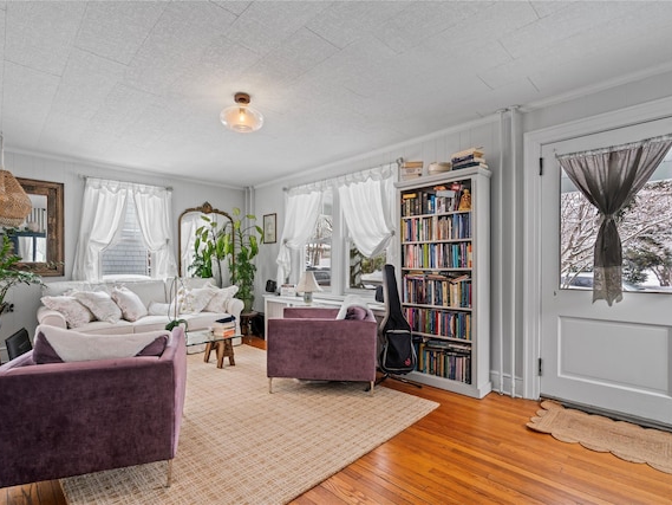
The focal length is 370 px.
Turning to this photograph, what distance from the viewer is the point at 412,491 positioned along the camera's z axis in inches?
74.6

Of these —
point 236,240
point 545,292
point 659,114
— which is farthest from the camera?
point 236,240

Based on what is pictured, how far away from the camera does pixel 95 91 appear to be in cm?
276

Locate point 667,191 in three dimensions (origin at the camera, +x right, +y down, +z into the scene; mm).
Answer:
(2296, -426, 2608)

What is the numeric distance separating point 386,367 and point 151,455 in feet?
6.89

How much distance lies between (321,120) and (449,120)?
46.7 inches

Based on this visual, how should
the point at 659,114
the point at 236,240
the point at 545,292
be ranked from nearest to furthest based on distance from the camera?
the point at 659,114 → the point at 545,292 → the point at 236,240

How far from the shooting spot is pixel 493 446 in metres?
2.36

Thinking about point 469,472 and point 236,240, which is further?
point 236,240

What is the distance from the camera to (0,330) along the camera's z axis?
4.04 metres

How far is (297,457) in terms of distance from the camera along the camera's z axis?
7.11 feet

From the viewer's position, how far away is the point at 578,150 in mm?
2969

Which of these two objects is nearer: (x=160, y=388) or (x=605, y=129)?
(x=160, y=388)

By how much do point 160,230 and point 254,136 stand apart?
2.40 m

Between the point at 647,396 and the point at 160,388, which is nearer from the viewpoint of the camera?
the point at 160,388

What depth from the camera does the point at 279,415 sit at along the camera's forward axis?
2732 millimetres

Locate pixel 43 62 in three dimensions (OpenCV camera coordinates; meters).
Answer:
(-1.93, -1.25, 2.34)

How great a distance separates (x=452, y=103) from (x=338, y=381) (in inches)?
104

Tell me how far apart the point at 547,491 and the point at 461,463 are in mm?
434

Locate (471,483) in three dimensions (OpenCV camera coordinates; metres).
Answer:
(0.72, 1.23, 1.98)

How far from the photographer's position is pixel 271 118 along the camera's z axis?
133 inches

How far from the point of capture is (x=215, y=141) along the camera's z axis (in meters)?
3.96

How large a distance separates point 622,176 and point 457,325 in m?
1.69
